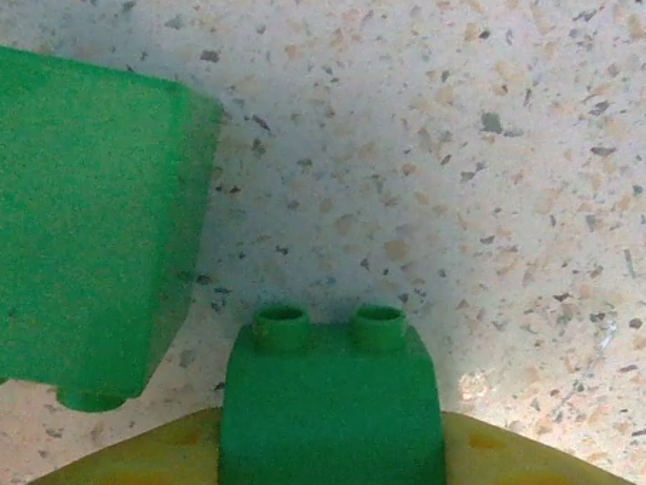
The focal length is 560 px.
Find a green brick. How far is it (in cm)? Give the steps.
Location: (47, 179)
Endpoints: (7, 376), (61, 60)
Size in pixels = √((61 - 7)² + (376 - 60)²) = 321 px
Physical size ≈ 3.8 cm
Distance from the camera = focal length × physical size / size in pixels = 560 × 3.8 / 321 = 6.6 cm
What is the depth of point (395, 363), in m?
0.084
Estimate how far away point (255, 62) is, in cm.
9.1
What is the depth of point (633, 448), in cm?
10.8
